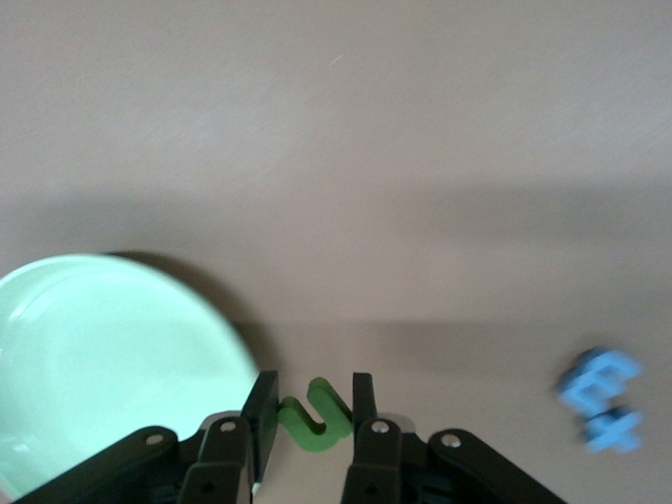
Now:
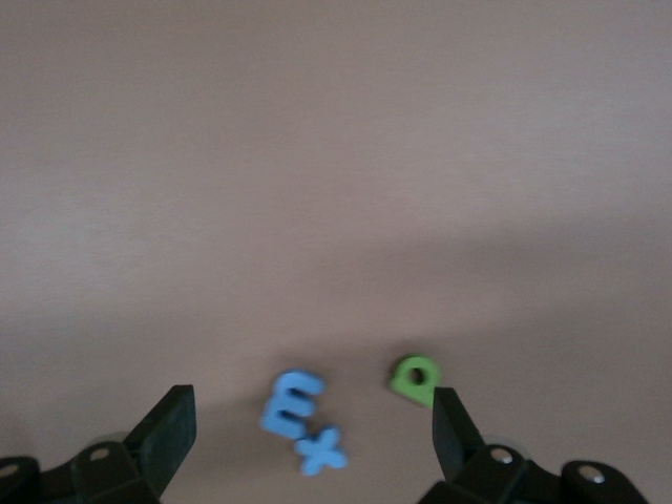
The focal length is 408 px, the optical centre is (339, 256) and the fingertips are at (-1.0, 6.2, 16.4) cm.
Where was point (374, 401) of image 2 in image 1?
out of view
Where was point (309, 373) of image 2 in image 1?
[629, 355]
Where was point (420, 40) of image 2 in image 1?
out of view
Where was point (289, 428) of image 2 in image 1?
[593, 405]
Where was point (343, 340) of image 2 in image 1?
out of view
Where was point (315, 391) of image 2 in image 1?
[632, 373]
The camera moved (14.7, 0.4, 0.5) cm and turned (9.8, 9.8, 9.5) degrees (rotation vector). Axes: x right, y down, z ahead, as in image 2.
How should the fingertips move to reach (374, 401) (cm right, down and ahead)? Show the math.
Same point in image 1: out of view, so can't triangulate
Depth ~ 23.9 cm
Right of the camera = (x - centre x) * depth / focal length = (374 - 339) * 23.9 / 408 = 2.1 cm
Down from the camera = (y - centre y) * depth / focal length = (401 - 256) * 23.9 / 408 = 8.5 cm
Offset = (right, down, depth) - fingertips = (2.1, 8.5, 23.9) - (-1.0, 6.2, 16.4) = (3.1, 2.3, 7.5) cm
Would closing now pinch that exact spot? no
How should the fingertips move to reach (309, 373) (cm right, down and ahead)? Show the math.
Same point in image 1: (629, 355)
Lens distortion: small
With the camera's turn undone = (629, 355) rotated by (-9.8, -9.8, -9.5) degrees = (561, 376)
Shift in x = 561 - 309 = 252 px
Pixels from centre = 561 - 339 = 222 px
Depth = (focal length * move right - pixels from centre * move ahead) / shift = (408 * 14.7 - 222 * 0.5) / 252 = (5997.6 - 111) / 252 = 5886.6 / 252 = 23.4 cm
Right of the camera = (x - centre x) * depth / focal length = (309 - 339) * 23.4 / 408 = -1.7 cm
Down from the camera = (y - centre y) * depth / focal length = (373 - 256) * 23.4 / 408 = 6.7 cm
Offset = (right, down, depth) - fingertips = (-1.7, 6.7, 23.4) - (-1.0, 6.2, 16.4) = (-0.7, 0.5, 7.0) cm
Would closing now pinch that exact spot? no
